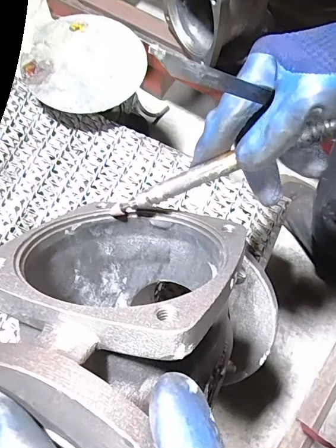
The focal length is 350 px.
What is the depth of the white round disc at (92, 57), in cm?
47.9
